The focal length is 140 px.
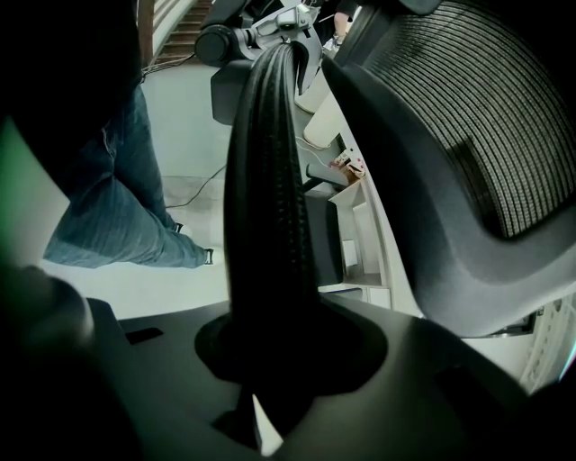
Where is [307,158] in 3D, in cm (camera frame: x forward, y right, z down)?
(105.7, 13.7, -56.7)

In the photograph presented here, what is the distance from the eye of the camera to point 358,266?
95.7 cm

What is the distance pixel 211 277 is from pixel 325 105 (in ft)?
5.296

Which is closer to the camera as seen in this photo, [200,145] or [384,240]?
[384,240]

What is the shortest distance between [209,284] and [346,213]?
1.165 m

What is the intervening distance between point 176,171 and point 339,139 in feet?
4.898

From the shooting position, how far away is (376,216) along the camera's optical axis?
0.658 meters

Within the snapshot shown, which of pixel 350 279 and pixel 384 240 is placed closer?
pixel 384 240

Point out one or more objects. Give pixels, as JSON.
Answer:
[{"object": "mesh", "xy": [459, 99]}]

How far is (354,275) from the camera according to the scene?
0.918 metres

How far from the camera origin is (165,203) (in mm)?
813

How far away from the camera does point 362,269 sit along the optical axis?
0.965 metres

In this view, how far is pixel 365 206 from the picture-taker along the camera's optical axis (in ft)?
3.233

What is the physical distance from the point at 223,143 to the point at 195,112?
1.463 feet

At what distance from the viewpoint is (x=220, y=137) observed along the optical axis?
31.82 inches

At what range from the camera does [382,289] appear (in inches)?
22.51

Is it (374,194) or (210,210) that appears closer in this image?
(374,194)

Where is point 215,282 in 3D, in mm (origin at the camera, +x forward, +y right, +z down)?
(855, -536, 401)
